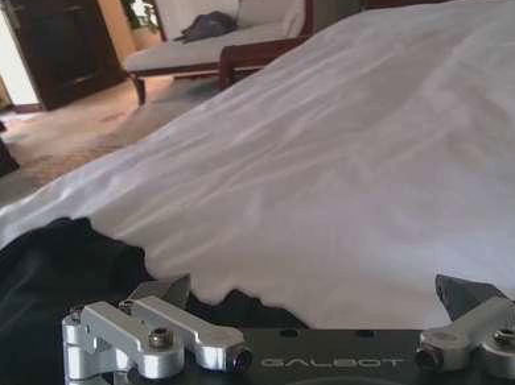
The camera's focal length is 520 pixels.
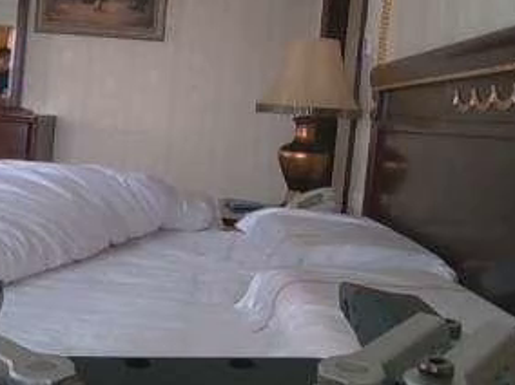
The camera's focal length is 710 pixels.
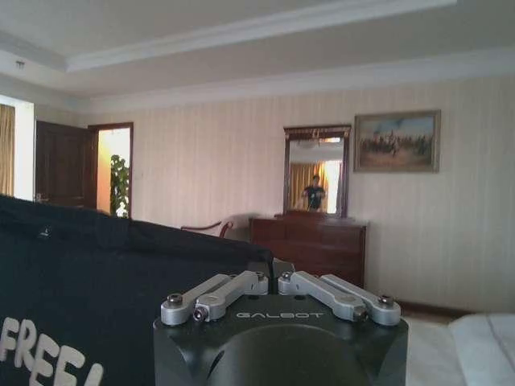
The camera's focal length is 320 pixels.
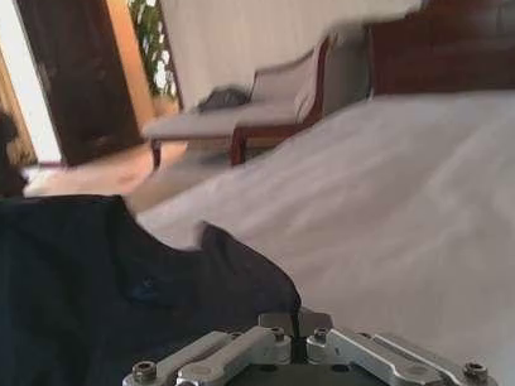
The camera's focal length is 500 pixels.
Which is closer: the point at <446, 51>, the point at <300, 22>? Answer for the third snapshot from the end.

point at <446, 51>

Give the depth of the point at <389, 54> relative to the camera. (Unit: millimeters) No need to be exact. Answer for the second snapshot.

2597

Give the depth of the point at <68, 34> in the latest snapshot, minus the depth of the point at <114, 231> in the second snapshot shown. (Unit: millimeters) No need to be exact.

2906

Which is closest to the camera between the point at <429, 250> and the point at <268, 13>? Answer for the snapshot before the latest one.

point at <268, 13>

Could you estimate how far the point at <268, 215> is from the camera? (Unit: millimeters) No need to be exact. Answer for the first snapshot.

516

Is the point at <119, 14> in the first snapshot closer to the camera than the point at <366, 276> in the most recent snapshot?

No

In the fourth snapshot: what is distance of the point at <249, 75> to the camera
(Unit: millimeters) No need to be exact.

4120

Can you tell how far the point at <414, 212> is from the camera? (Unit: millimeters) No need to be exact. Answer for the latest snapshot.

678

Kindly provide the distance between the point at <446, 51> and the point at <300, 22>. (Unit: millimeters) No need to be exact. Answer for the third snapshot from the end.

2427

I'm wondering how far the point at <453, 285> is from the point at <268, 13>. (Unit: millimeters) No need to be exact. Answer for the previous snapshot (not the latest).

2908

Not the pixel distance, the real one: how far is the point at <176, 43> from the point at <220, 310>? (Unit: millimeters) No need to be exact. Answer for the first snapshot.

3694

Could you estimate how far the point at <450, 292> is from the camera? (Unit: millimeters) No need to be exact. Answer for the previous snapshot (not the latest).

2906

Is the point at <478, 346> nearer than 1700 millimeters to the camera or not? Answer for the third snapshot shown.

Yes

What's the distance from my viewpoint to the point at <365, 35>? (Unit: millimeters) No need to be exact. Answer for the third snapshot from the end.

3031

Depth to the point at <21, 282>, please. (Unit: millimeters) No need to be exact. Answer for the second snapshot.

1437

